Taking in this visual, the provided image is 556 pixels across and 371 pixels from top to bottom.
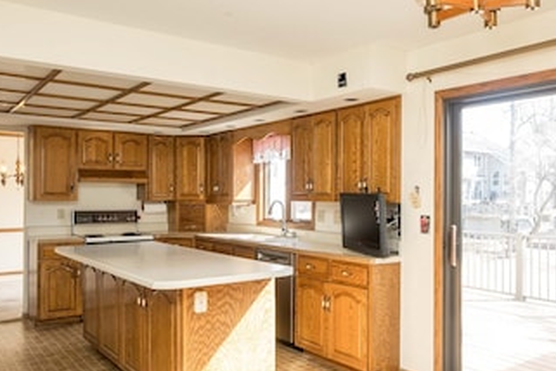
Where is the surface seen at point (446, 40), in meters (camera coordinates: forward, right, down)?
(3.50, 1.18, -1.01)

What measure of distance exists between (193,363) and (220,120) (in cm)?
285

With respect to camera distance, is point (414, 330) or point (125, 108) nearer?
point (414, 330)

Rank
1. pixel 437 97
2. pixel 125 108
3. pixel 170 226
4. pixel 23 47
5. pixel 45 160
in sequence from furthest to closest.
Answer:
pixel 170 226 → pixel 45 160 → pixel 125 108 → pixel 437 97 → pixel 23 47

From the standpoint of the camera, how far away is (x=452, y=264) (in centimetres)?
354

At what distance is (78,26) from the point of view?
317 cm

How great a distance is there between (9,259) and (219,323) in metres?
6.97

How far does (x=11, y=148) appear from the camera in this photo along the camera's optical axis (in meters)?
9.05

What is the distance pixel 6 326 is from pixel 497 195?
5.01m

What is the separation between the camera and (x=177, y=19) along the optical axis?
3.17 meters

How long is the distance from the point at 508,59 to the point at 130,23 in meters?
2.36

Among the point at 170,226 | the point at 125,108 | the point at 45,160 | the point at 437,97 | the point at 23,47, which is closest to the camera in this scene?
the point at 23,47

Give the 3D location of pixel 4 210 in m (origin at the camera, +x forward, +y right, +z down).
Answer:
(8.92, -4.46, 0.42)

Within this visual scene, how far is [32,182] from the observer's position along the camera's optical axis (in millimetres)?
5853

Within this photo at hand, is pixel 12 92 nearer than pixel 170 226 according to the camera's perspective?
Yes

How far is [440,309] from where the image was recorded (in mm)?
3559

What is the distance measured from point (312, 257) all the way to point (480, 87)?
6.02 ft

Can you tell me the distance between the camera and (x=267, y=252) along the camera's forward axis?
4.66 m

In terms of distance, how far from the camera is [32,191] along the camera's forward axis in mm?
5861

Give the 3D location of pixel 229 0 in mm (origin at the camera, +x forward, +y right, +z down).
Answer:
(2829, -251, -998)

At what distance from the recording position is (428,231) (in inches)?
143

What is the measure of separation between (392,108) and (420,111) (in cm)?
25

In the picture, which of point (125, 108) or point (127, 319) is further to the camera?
point (125, 108)
